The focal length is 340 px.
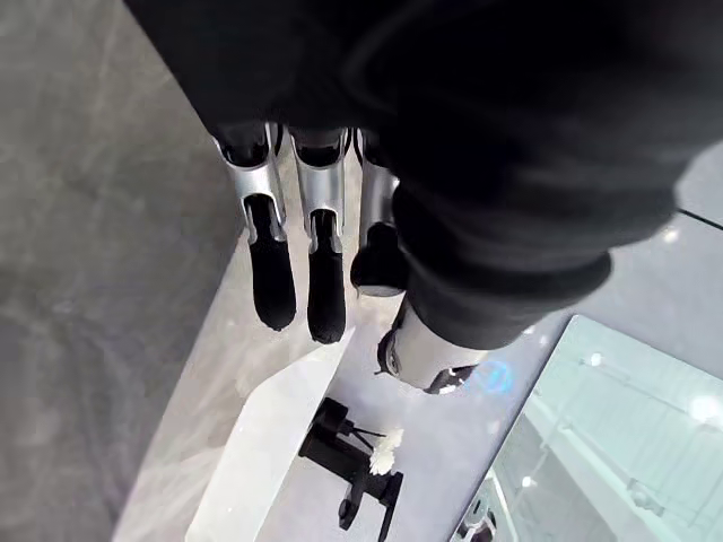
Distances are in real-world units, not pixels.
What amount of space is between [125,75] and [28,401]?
0.382ft

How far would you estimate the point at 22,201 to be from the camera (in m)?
0.114

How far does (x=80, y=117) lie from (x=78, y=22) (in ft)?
0.106

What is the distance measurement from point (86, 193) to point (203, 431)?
4.10 inches

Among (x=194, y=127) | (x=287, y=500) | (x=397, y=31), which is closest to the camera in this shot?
(x=397, y=31)

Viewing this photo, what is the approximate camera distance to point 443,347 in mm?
82

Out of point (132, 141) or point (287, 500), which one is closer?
point (132, 141)

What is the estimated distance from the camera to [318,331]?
0.399 ft

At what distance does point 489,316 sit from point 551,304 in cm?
1.2

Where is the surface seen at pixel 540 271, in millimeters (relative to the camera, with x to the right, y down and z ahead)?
(31, -3, 62)

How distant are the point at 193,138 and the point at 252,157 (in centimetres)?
2.5

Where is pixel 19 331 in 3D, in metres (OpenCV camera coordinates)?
(-0.124, 0.016, 0.117)

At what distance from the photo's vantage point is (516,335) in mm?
78

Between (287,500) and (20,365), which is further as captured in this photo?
(287,500)

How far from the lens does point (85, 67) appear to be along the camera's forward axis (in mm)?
109

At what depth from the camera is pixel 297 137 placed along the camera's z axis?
93 mm

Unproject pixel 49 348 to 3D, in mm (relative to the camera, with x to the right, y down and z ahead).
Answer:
(-111, 21, 115)

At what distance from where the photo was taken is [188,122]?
104 mm

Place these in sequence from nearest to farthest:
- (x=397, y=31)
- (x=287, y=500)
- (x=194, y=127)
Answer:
(x=397, y=31) < (x=194, y=127) < (x=287, y=500)

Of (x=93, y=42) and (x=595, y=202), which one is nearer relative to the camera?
(x=595, y=202)

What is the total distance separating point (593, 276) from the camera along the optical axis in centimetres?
6.4

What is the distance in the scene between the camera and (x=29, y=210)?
114mm

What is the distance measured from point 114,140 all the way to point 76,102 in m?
0.020
